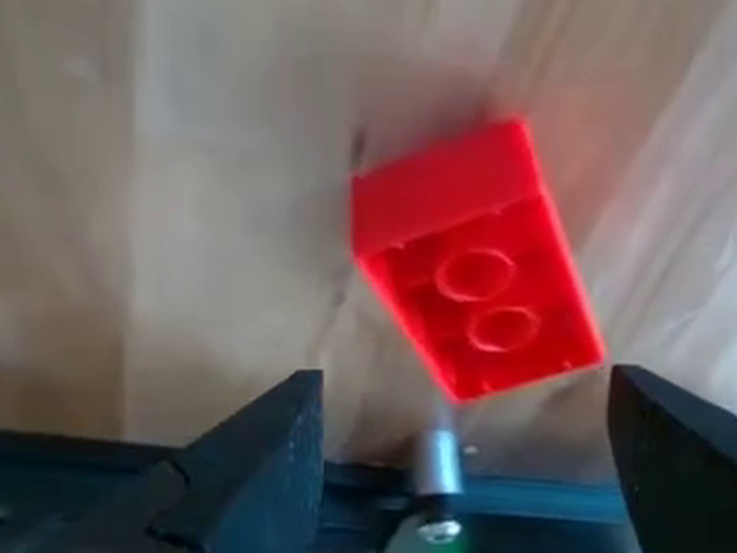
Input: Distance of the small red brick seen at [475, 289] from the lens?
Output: Maybe 122mm.
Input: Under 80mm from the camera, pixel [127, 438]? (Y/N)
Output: N
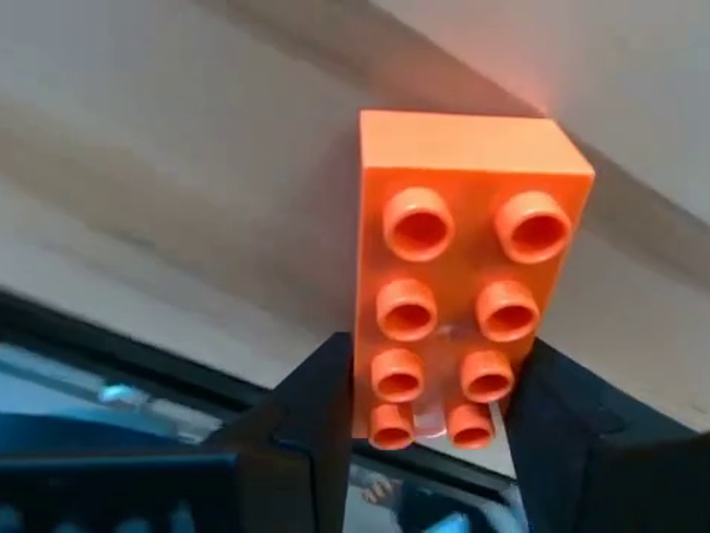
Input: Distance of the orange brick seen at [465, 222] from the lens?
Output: Maybe 68mm.
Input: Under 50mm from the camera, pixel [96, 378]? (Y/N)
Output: N
